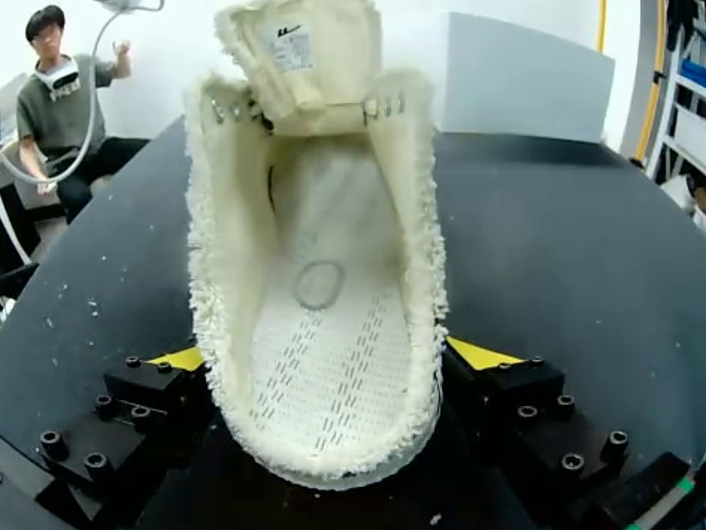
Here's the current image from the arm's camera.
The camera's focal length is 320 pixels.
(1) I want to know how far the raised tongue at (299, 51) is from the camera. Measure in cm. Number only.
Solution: 13.5
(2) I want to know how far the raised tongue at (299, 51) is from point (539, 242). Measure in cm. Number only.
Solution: 18.7
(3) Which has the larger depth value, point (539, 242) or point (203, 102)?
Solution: point (539, 242)
